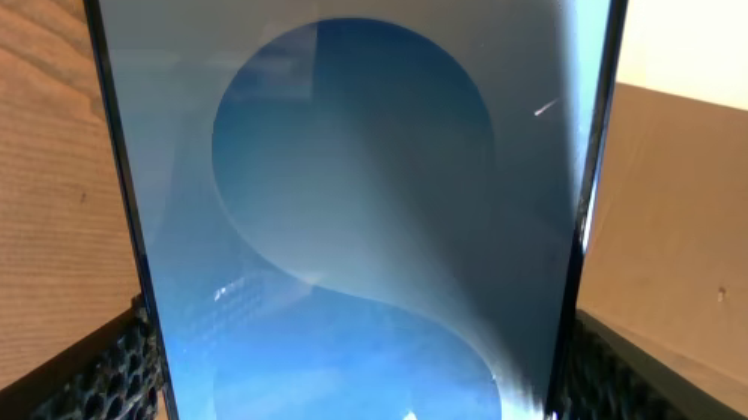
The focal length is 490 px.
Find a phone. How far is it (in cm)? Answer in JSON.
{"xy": [359, 41], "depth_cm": 6.9}
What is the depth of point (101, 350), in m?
0.073
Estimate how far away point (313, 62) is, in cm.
7.1
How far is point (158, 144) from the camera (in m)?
0.075
